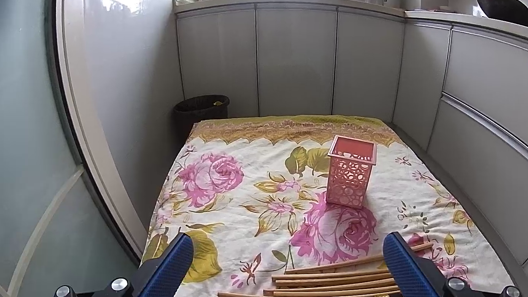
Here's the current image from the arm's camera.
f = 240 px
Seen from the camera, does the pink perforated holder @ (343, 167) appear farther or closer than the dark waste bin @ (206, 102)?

closer

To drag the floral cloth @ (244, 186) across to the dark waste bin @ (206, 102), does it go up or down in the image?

up

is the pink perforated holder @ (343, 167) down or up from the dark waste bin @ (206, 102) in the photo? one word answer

down

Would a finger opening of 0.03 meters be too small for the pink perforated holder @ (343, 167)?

yes

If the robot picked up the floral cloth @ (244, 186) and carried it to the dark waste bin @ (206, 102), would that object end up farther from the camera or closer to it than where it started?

farther

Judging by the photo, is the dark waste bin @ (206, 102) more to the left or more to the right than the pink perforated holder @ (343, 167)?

left

